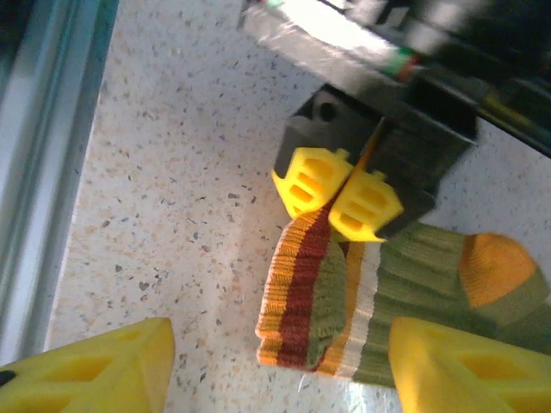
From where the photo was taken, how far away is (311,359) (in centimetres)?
12.5

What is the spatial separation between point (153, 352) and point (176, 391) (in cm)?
7.1

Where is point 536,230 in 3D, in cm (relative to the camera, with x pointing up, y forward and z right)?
(-1.4, 23.1, 18.0)

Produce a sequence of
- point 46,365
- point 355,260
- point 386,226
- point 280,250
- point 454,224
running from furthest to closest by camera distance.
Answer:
point 454,224 → point 355,260 → point 280,250 → point 386,226 → point 46,365

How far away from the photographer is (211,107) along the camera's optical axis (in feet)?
0.584

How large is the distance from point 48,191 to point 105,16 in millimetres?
98

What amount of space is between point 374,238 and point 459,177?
12.7 centimetres

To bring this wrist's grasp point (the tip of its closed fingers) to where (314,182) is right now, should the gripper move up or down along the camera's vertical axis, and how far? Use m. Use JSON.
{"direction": "up", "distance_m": 0.045}

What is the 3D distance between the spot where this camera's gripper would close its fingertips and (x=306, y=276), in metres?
0.044

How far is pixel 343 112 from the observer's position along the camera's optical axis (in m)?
0.096

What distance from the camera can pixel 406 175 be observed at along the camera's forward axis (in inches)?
3.77

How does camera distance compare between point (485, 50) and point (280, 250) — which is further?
point (280, 250)

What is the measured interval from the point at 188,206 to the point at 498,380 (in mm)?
132

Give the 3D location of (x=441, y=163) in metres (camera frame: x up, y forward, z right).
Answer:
(0.012, 0.089, 0.043)

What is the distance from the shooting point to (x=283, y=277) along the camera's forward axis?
0.450ft

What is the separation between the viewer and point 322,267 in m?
0.136

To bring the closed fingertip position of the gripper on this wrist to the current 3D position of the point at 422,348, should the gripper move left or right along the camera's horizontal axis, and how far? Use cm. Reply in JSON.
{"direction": "right", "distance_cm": 3.0}

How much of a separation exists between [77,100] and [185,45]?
64 mm

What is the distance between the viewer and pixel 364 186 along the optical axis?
0.111 m

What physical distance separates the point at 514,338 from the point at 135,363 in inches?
7.71

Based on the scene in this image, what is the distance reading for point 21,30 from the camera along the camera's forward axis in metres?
0.158

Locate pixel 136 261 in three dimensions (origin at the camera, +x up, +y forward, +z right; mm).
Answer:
(-22, 145, -61)

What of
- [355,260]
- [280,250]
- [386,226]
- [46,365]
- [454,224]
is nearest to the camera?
[46,365]

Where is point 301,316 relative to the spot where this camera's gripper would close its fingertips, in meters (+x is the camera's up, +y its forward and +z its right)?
(-0.006, 0.035, 0.008)

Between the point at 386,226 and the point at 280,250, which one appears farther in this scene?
the point at 280,250

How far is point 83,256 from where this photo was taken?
0.457 feet

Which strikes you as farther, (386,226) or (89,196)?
(89,196)
